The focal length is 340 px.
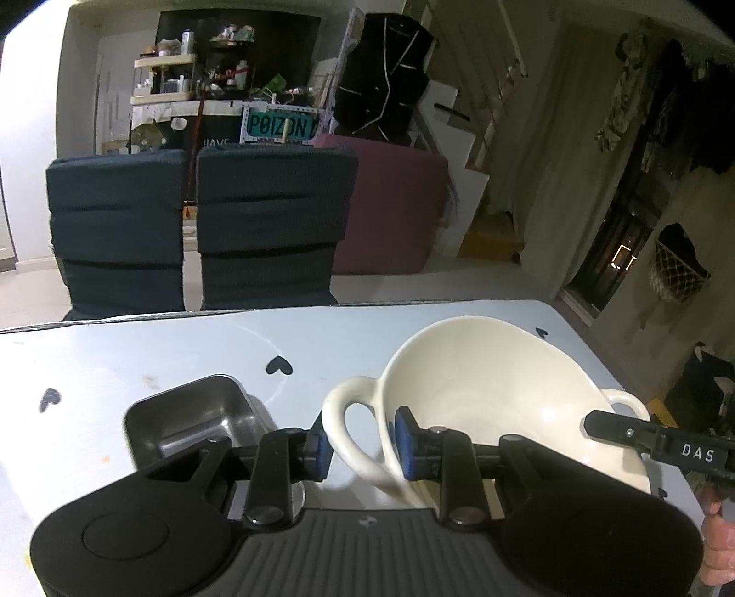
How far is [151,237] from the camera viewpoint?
587mm

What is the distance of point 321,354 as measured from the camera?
1.212ft

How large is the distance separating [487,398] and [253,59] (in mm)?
1942

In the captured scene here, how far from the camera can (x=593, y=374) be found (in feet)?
1.518

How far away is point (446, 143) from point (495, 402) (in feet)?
6.356

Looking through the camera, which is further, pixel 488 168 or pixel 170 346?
pixel 488 168

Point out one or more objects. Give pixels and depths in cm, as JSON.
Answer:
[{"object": "maroon seat", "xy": [391, 202], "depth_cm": 168.3}, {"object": "large cream two-handled bowl", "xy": [487, 395], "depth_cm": 20.9}, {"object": "square steel tray", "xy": [189, 418], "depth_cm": 25.6}, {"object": "pale blue table", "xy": [138, 349], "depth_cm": 30.6}]

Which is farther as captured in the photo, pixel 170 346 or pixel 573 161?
pixel 573 161

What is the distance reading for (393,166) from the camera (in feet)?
5.097

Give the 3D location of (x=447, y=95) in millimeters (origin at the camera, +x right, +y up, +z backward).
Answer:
(439, 1312, -1500)

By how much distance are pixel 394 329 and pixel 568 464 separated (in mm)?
360

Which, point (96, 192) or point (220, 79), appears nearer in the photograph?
point (96, 192)

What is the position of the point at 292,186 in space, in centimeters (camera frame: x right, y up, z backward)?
(-16.5, 33.1, -69.5)

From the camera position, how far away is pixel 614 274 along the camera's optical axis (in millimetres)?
1923

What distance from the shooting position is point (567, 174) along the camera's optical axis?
201.0 centimetres

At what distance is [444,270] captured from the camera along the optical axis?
87.05 inches

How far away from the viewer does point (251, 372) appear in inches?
12.92

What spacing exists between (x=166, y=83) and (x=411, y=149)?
1.297 metres
